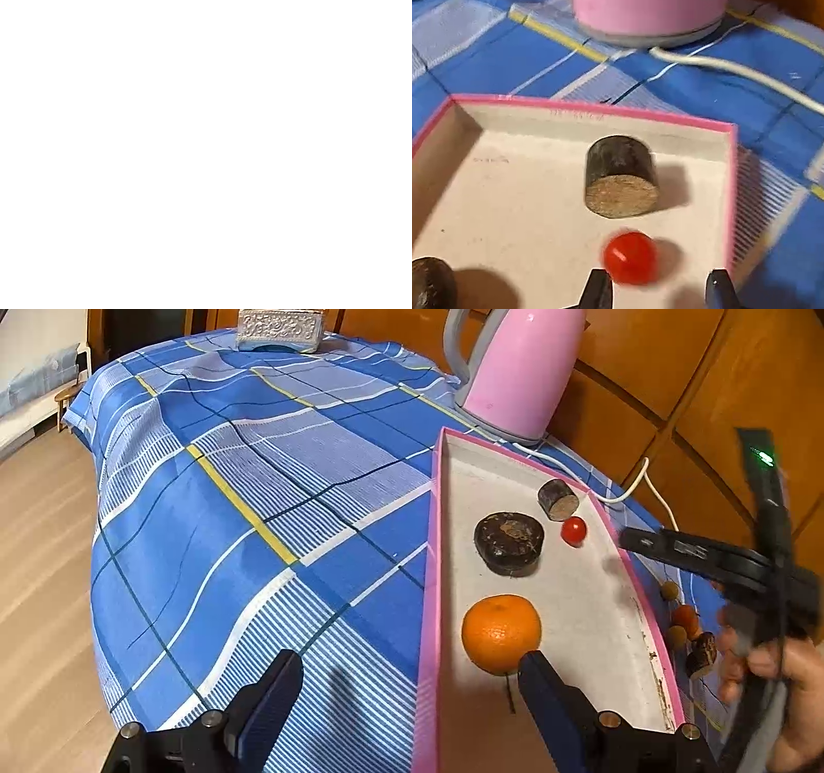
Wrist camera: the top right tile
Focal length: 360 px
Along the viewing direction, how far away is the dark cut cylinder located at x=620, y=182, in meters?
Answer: 0.165
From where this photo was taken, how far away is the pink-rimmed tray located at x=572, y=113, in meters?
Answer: 0.203
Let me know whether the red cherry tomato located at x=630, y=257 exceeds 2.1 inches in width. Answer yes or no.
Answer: no
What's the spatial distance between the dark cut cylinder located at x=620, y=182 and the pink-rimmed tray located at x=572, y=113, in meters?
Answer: 0.064
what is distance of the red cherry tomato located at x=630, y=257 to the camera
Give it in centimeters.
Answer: 15.2
